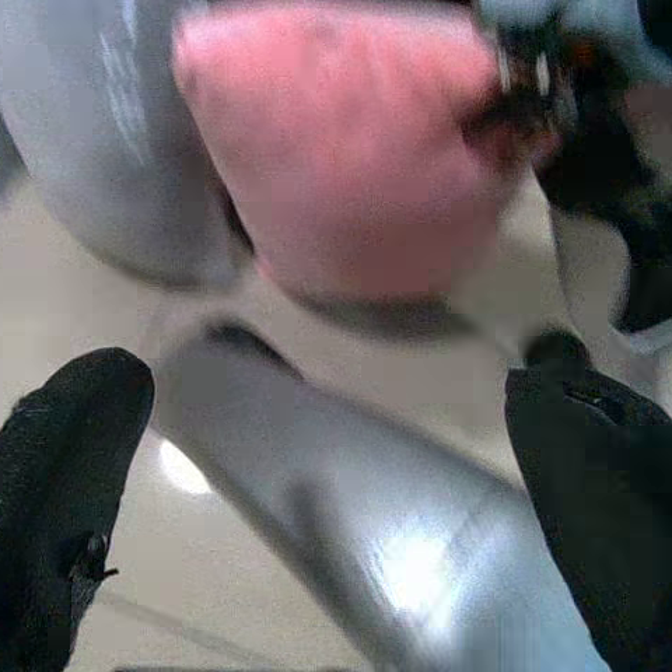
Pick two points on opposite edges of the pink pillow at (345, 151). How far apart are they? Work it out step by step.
Real size ≈ 20.9 cm
Edges: (209, 151), (514, 151)
Apparent size = 514 − 209 = 305 px
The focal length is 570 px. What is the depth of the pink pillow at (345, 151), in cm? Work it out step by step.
Distance = focal length × real size ÷ apparent size = 570 × 20.9 ÷ 305 = 39.1 cm
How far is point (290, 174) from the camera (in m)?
0.402
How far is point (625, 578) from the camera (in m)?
0.070
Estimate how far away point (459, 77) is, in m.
0.343
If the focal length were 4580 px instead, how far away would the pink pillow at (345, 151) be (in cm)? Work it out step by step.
Distance = focal length × real size ÷ apparent size = 4580 × 20.9 ÷ 305 = 313.8 cm
